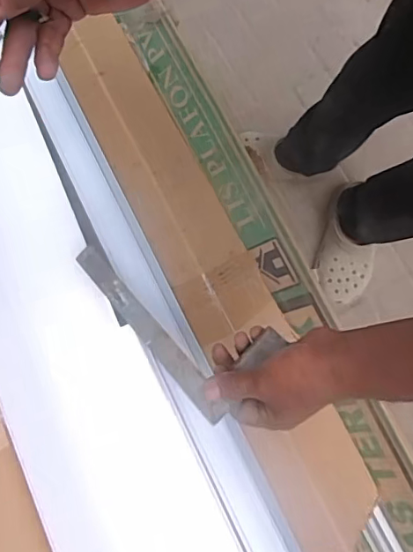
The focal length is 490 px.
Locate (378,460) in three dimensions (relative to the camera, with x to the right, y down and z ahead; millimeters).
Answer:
(216, 223, 784)

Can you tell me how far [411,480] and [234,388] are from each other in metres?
0.341

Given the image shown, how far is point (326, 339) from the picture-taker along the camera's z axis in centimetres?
50.9

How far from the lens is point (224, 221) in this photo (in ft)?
2.513

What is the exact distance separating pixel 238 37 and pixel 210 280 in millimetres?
829

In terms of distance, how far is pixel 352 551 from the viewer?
0.745 meters

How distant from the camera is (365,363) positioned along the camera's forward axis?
0.474 m

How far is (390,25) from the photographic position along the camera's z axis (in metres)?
0.690

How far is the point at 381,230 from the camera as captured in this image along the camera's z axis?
1110mm

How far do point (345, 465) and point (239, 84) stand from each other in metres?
0.883

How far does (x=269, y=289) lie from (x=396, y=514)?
32.6 cm

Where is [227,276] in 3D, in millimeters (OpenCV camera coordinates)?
(24, -11, 721)

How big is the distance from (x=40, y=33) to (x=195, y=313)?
1.527 ft

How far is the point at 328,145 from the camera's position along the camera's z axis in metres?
1.013

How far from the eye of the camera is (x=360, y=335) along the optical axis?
0.494 metres

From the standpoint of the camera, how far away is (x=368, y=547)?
782 millimetres

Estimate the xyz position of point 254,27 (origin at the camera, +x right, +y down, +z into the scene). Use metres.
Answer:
(0.133, -0.672, 1.233)
